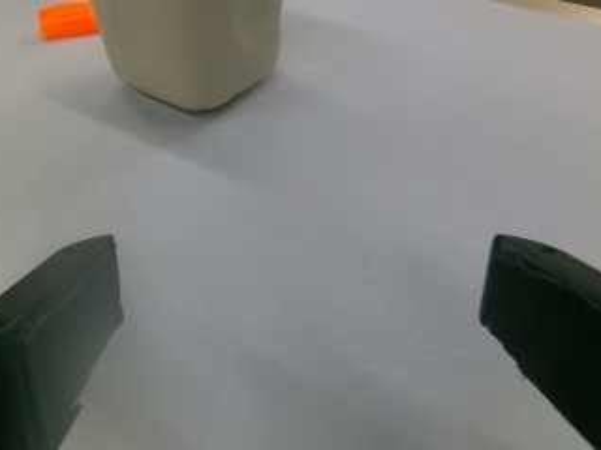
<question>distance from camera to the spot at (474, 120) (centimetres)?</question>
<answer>23.4 cm</answer>
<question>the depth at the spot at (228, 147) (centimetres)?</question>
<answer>20.5 cm</answer>
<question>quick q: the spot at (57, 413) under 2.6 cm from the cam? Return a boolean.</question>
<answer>False</answer>
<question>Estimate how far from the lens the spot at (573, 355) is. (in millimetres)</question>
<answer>75 mm</answer>
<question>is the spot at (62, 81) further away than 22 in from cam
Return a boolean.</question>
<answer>False</answer>
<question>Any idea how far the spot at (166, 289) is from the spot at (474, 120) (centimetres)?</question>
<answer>18.8 cm</answer>
